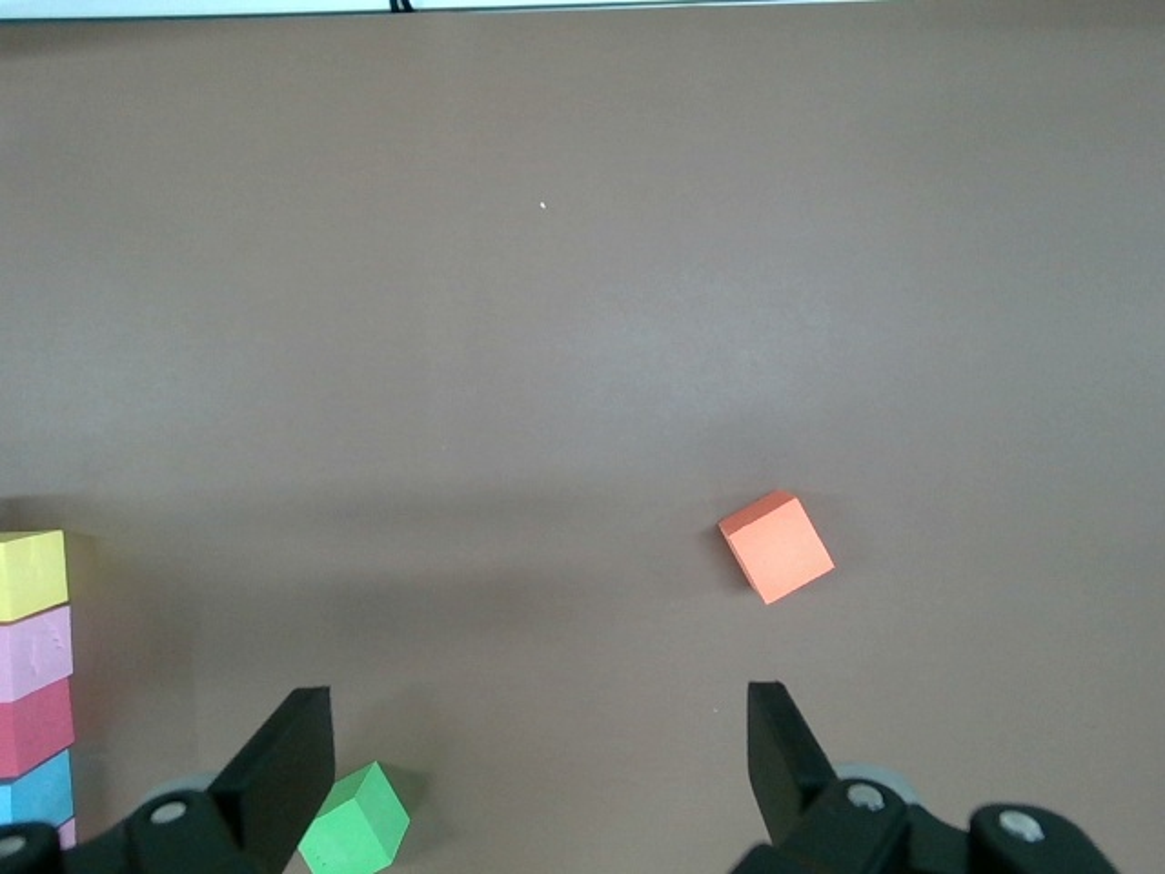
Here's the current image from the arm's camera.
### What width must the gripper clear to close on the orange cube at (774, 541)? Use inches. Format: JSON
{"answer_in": 2.5}

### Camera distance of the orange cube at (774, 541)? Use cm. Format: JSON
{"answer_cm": 53.7}

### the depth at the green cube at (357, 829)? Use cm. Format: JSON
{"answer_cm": 54.9}

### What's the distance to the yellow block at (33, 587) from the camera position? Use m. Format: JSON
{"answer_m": 0.567}

